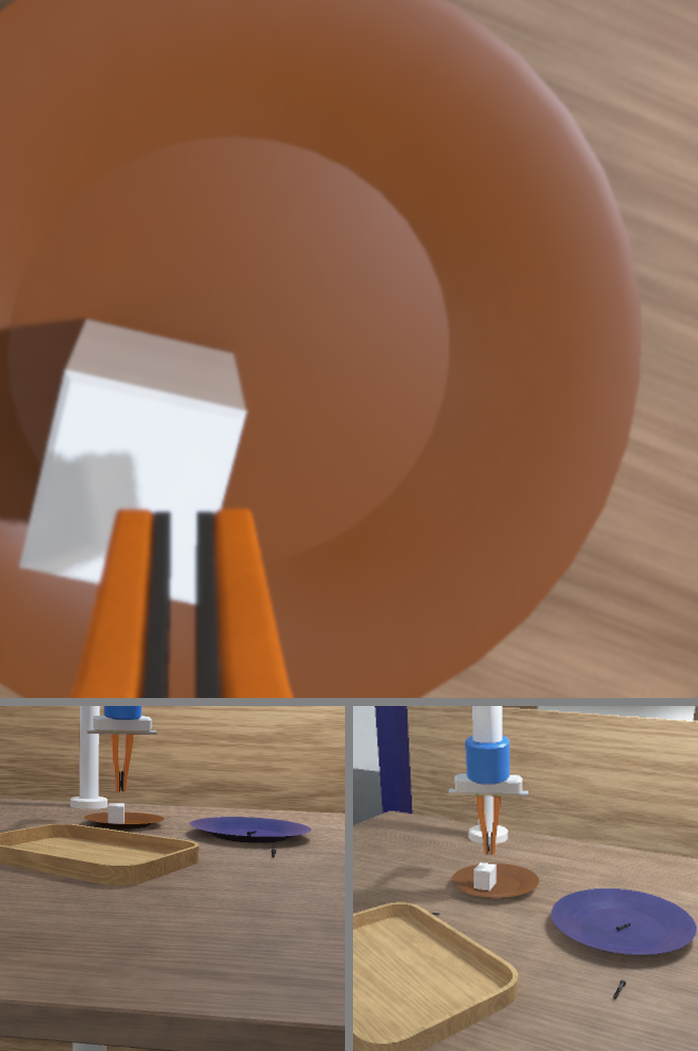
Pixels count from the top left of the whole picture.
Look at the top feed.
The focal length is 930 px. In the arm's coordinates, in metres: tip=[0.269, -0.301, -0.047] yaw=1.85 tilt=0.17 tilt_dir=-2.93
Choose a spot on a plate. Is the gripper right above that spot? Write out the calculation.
Plate: at (273, 240)
Where the gripper would land: (182, 480)
Gap right in the image: about 0.017 m
Gap up in the image: about 0.036 m
Image right, in the arm's axes = (cos(yaw), sin(yaw)) = (cos(1.85), sin(1.85)) = (-0.276, 0.961)
Image up, in the arm's axes = (-sin(yaw), cos(yaw)) = (-0.961, -0.276)
Move = gap right * image right + gap up * image up = 0.017 * (-0.276, 0.961) + 0.036 * (-0.961, -0.276) = (-0.039, 0.006) m
New position = tip + move = (0.269, -0.301) + (-0.039, 0.006) = (0.230, -0.295) m
Distance to move = sqrt((-0.039)^2 + 0.006^2) = 0.039 m
Lined up (within 0.02 m)? 0.039 >= 0.02, so no
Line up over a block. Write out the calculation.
Block: at (133, 449)
Where the gripper would land: (182, 480)
Gap right in the image: about -0.008 m
Gap up in the image: about 0.005 m
Image right, in the arm's axes = (cos(yaw), sin(yaw)) = (cos(1.85), sin(1.85)) = (-0.276, 0.961)
Image up, in the arm's axes = (-sin(yaw), cos(yaw)) = (-0.961, -0.276)
Move = gap right * image right + gap up * image up = -0.008 * (-0.276, 0.961) + 0.005 * (-0.961, -0.276) = (-0.003, -0.009) m
New position = tip + move = (0.269, -0.301) + (-0.003, -0.009) = (0.266, -0.310) m
Distance to move = sqrt((-0.003)^2 + (-0.009)^2) = 0.009 m
Lined up before moving (within 0.02 m)? 0.009 < 0.02, so yes
